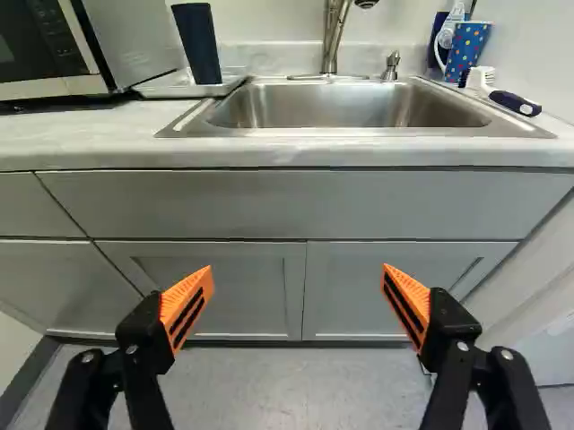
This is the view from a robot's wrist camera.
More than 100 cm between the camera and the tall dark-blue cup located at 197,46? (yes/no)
no
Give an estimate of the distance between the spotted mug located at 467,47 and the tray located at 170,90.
about 75.5 cm
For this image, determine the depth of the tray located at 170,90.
about 49.7 cm
